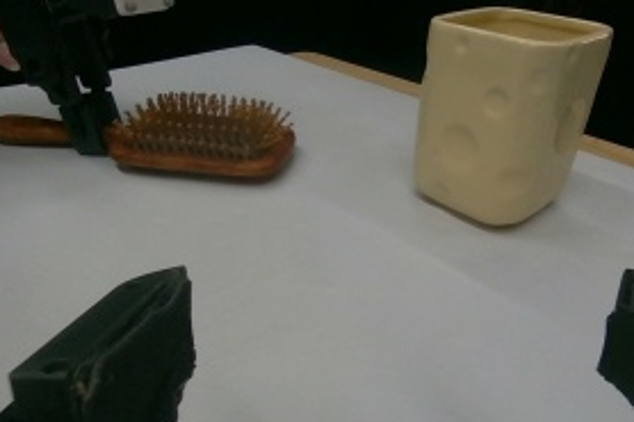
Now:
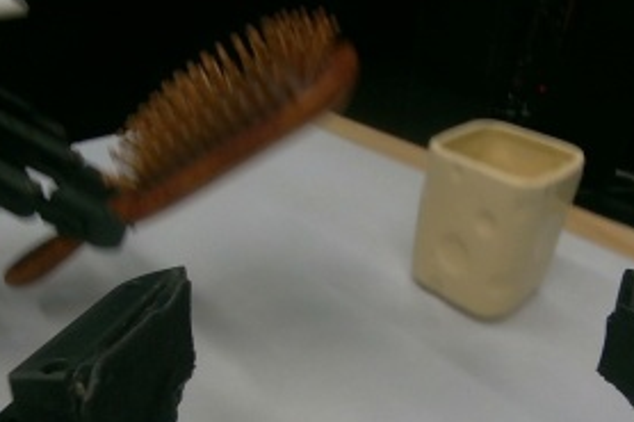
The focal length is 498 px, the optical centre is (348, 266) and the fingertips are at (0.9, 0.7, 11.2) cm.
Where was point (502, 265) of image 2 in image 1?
[516, 155]
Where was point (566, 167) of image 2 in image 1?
[592, 37]
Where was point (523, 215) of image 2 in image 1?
[540, 86]
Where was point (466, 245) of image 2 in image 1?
[473, 133]
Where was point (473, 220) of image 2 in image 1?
[481, 101]
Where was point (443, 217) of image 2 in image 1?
[446, 107]
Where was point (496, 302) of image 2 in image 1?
[508, 204]
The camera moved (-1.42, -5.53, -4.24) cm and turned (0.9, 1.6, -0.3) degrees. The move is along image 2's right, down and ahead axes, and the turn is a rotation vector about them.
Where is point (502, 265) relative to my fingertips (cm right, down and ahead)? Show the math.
Same point in image 1: (516, 155)
Lens distortion: small
Corrected for the turn = (516, 155) rotated by (-0.9, -1.6, 0.3) degrees = (501, 165)
Disparity in y = 165 - 265 = -100 px
Pixels from centre = 165 - 266 = -101 px
Depth = (focal length × move down - pixels from centre × move ahead) / disparity = (498 × (-5.53) - (-101) × (-4.24)) / (-100) = (-2753.94 - 428.24) / (-100) = -3182.18 / (-100) = 31.8 cm
Right of the camera = (x - centre x) × depth / focal length = (502 - 348) × 31.8 / 498 = 9.8 cm
Down from the camera = (y - centre y) × depth / focal length = (265 - 266) × 31.8 / 498 = -0.1 cm
Offset = (right, down, depth) - fingertips = (9.8, -0.1, 31.8) - (0.9, 0.7, 11.2) = (8.9, -0.8, 20.6) cm
Between the fingers? no
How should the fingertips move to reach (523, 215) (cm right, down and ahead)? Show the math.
Same point in image 1: (540, 86)
Lens distortion: small
Corrected for the turn = (540, 86) rotated by (-0.9, -1.6, 0.3) degrees = (524, 98)
Disparity in y = 98 - 215 = -117 px
Pixels from centre = 98 - 266 = -168 px
Depth = (focal length × move down - pixels from centre × move ahead) / disparity = (498 × (-5.53) - (-168) × (-4.24)) / (-117) = (-2753.94 - 712.32) / (-117) = -3466.26 / (-117) = 29.6 cm
Right of the camera = (x - centre x) × depth / focal length = (523 - 348) × 29.6 / 498 = 10.4 cm
Down from the camera = (y - centre y) × depth / focal length = (215 - 266) × 29.6 / 498 = -3.0 cm
Offset = (right, down, depth) - fingertips = (10.4, -3.0, 29.6) - (0.9, 0.7, 11.2) = (9.5, -3.7, 18.4) cm
Between the fingers? no
